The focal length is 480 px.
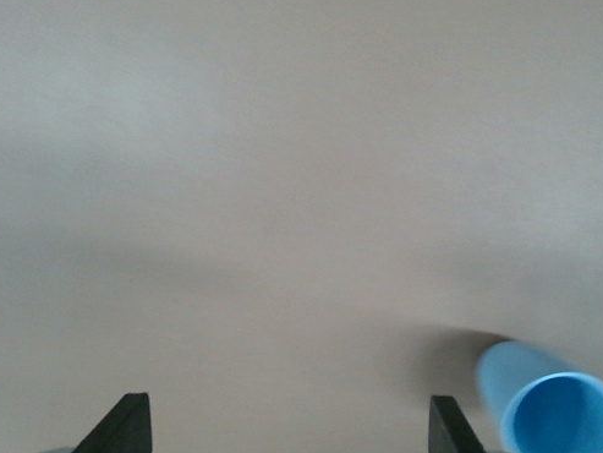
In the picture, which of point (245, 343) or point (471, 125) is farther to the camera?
point (245, 343)

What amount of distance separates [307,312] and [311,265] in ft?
0.14

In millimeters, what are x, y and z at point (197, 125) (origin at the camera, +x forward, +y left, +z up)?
(399, 86, 83)

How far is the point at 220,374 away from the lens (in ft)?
1.36

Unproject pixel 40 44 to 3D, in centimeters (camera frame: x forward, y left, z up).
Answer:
(40.3, 21.5, 15.0)

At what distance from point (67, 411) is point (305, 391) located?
0.22 m

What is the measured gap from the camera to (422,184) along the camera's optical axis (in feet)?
1.28

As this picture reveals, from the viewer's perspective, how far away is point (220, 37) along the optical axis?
0.39m

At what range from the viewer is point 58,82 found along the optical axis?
405 mm

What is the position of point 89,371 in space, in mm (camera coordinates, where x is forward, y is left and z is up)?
(424, 189, -130)

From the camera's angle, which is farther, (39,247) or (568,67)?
(39,247)

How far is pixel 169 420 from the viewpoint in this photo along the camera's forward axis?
42.2 centimetres

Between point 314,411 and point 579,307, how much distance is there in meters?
0.24

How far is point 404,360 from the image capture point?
403 mm

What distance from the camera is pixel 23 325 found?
42.5 centimetres

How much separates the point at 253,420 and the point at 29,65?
14.07 inches

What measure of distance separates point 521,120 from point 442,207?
0.09m

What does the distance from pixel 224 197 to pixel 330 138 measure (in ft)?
0.33

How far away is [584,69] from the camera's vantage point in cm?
37.3

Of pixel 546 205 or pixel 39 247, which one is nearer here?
pixel 546 205

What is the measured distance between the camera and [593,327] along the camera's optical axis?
0.39m
